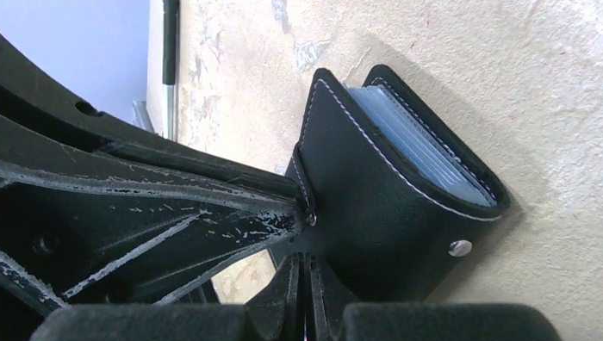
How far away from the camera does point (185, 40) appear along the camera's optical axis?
0.339 metres

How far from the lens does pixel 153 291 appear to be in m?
0.134

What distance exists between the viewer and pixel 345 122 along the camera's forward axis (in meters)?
0.121

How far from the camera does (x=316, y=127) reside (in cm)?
13.8

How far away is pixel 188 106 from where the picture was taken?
35.3cm

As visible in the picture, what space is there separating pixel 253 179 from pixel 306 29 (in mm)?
86

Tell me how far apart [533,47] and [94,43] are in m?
0.522

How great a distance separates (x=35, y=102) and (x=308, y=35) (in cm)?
11.3

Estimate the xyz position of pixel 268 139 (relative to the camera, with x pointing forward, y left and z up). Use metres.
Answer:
(0.223, 0.020, 0.019)

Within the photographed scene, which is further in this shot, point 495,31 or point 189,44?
point 189,44

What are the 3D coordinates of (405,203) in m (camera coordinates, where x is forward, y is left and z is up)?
(0.104, -0.029, -0.009)

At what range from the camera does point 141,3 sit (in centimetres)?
46.8

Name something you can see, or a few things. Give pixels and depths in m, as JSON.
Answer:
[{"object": "small silver stud", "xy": [458, 248], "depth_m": 0.101}]

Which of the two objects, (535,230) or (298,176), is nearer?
(535,230)

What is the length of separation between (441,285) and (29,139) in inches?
5.29

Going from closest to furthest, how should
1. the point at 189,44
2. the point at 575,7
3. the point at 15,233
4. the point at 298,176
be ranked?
the point at 575,7
the point at 15,233
the point at 298,176
the point at 189,44

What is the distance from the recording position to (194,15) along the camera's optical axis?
1.022ft

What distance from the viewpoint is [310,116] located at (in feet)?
0.460
